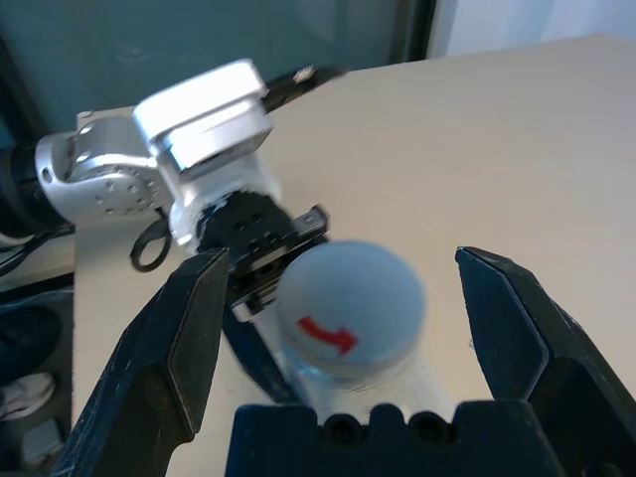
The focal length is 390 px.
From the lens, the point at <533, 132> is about 571 millimetres away.
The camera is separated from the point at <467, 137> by 561 millimetres.
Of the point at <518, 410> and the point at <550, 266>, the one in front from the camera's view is the point at <518, 410>.
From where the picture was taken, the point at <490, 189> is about 473 millimetres away.
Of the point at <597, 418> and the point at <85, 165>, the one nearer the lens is the point at <597, 418>.
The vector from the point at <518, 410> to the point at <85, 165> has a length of 250 millimetres.
